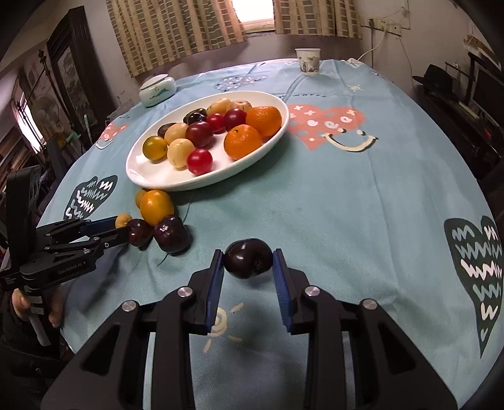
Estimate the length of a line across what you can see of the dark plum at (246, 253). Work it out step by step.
Real span ~ 2.4 cm
Edge pixels: (244, 239), (251, 277)
Span in pixels = sqrt((251 - 244)**2 + (277 - 239)**2) = 39 px
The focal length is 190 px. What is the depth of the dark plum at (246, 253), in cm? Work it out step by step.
Depth = focal length * real span / span in pixels = 190 * 2.4 / 39 = 11.7 cm
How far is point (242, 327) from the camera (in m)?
0.122
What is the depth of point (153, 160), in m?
0.264
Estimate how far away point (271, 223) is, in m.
0.174
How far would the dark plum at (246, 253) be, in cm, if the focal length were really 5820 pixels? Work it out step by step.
Depth = focal length * real span / span in pixels = 5820 * 2.4 / 39 = 358.2 cm
